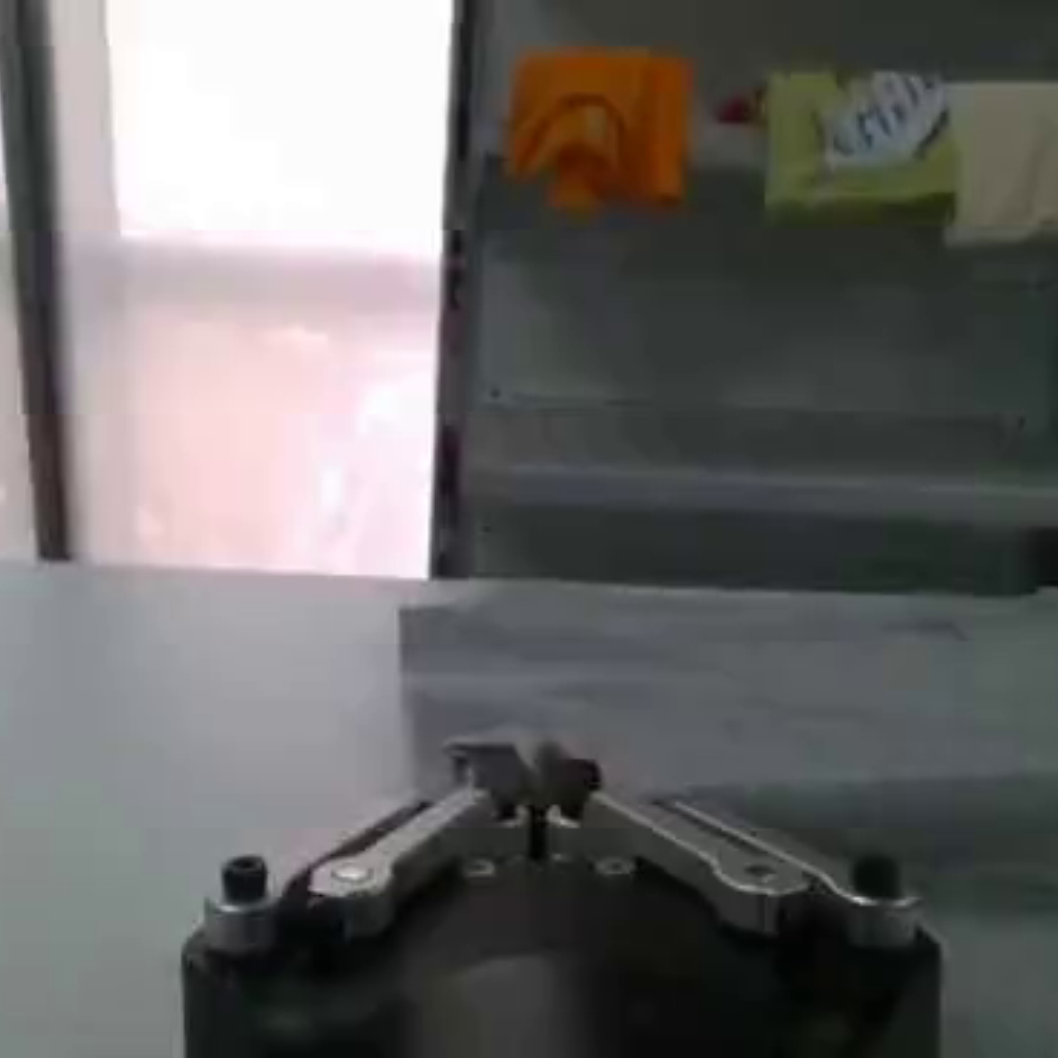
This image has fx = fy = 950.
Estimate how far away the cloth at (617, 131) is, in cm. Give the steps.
Actual size ≈ 17.8 cm
Edge pixels: (509, 123), (686, 137)
Apparent size = √((686 − 509)² + (137 − 123)²) = 178 px
Depth = focal length × actual size ÷ apparent size = 950 × 17.8 ÷ 178 = 95.0 cm
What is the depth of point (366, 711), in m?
0.38
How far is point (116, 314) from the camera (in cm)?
158.5
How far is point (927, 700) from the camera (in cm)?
40.7
